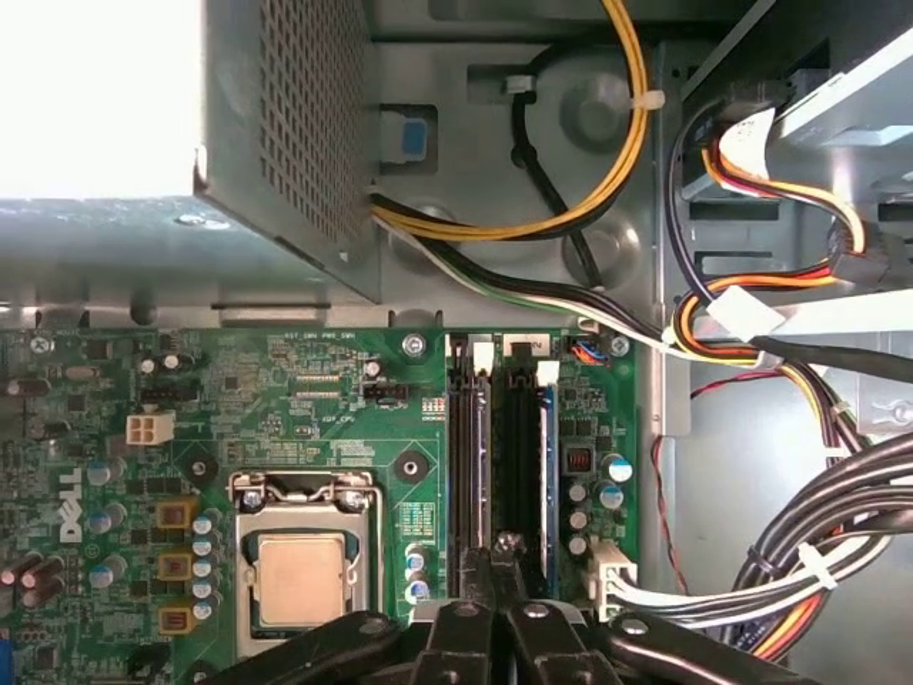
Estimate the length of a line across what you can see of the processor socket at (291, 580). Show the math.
Physical span ≈ 3.1 cm
Edges: (256, 580), (347, 580)
Apparent span = 347 - 256 = 91 px
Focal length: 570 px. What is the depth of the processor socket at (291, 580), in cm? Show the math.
Depth = focal length × physical span / apparent span = 570 × 3.1 / 91 = 19.4 cm
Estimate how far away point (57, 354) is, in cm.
19.9
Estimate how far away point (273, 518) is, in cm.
19.4
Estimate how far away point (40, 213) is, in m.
0.067
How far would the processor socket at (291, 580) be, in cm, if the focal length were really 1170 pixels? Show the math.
Depth = focal length × physical span / apparent span = 1170 × 3.1 / 91 = 39.9 cm
